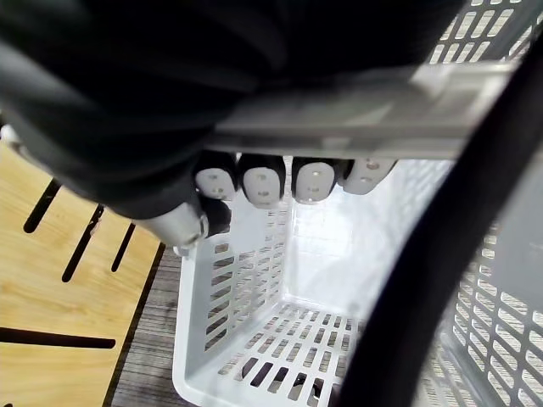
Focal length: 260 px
What is the direct line distance between the surface at (326, 375) and the surface at (189, 313), in centimetres? Leave out the unit.
Answer:
14.2
What is the direct line distance between the surface at (400, 151) and the surface at (465, 148), in centimetres? Leave out the unit.
Answer:
1.3
What is the direct line distance between the surface at (283, 346) and the surface at (53, 324), in centimetres? Leave out the unit.
Answer:
47.8
Give me the depth of the surface at (465, 148). In centimetres, please. Leave out the unit.
Answer:
4.8
What's nearer the camera in this picture, the surface at (326, 375) or the surface at (53, 324)?
Answer:
surface at (326, 375)
Who's closer to the camera, the surface at (189, 313) or the surface at (249, 192)?
Answer:
surface at (249, 192)
